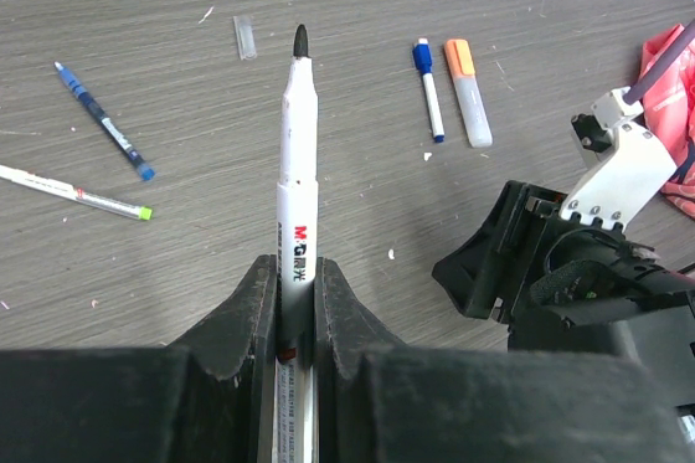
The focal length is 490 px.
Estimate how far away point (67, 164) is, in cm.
36.5
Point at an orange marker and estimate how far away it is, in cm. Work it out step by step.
Location: (456, 49)
Opposite edges: (454, 40), (482, 147)
Apparent span = √((482 − 454)² + (147 − 40)²) = 111 px
Physical span ≈ 11.5 cm
Depth = focal length × physical span / apparent span = 490 × 11.5 / 111 = 50.8 cm
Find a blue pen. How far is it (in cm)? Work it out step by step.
Location: (67, 76)
Opposite edges: (55, 62), (150, 178)
Apparent span = √((150 − 55)² + (178 − 62)²) = 150 px
Physical span ≈ 12.0 cm
Depth = focal length × physical span / apparent span = 490 × 12.0 / 150 = 39.2 cm
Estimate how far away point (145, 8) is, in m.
0.423
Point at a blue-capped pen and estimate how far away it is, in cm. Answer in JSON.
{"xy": [423, 61], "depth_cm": 47.9}
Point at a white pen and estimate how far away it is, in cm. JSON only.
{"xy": [295, 194], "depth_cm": 11.4}
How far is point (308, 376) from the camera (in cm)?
13.2
